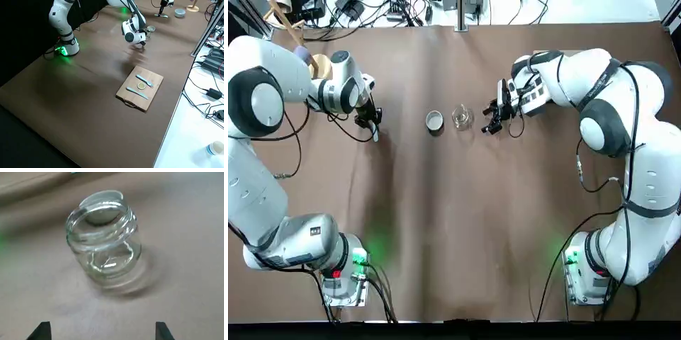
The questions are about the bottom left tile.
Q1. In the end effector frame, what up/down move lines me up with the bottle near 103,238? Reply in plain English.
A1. For the arm to point straight at the bottle near 103,238, its up/down shift in the gripper's own frame is 76 millimeters up.

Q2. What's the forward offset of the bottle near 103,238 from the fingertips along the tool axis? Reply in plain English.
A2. The axial distance from the jaws to the bottle near 103,238 is 37 millimeters.

